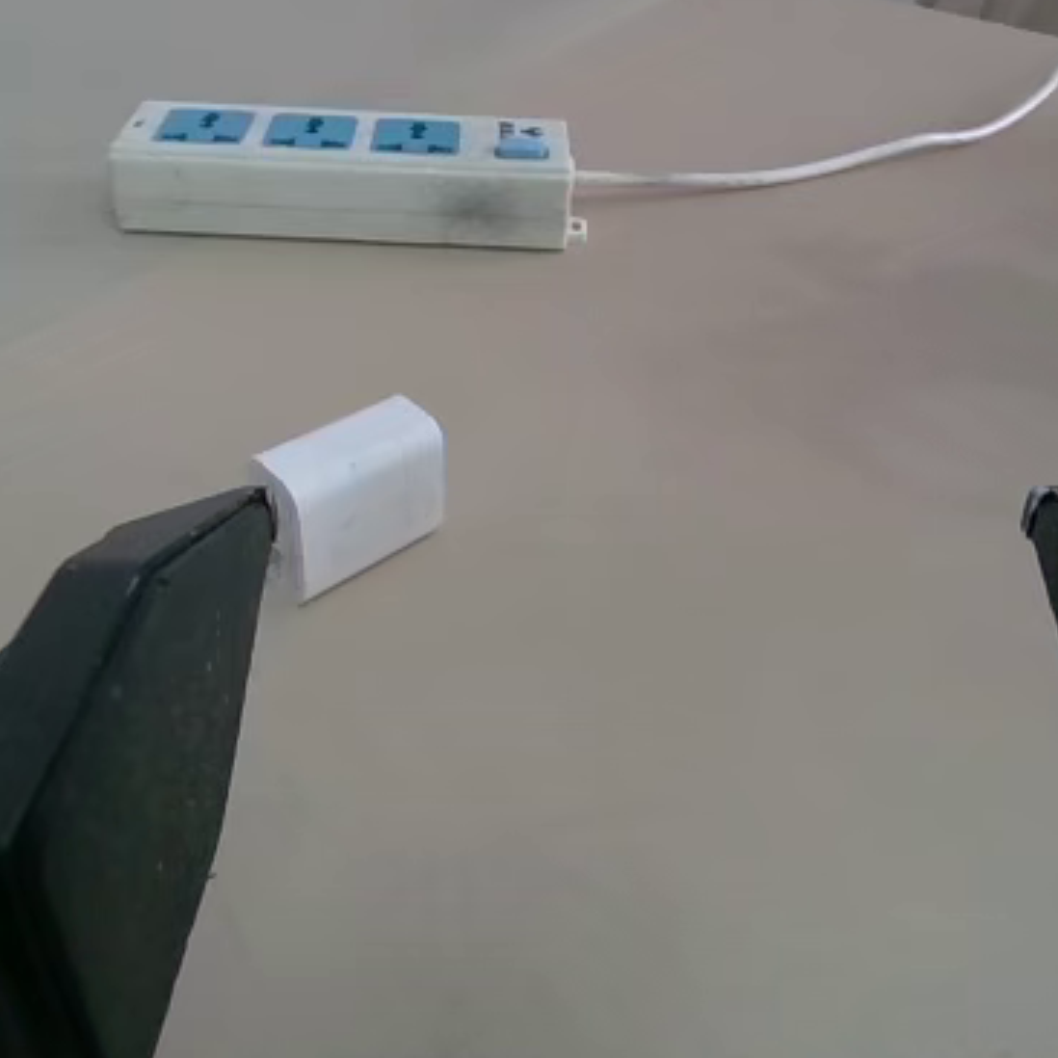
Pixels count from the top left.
Prompt: Compute the real length of the power strip at column 198, row 166.
Response: approximately 17.0 centimetres

Prompt: Please determine how far apart the light-blue switch at column 293, row 128 and the power strip at column 198, row 166 are.
Response: approximately 4.2 centimetres

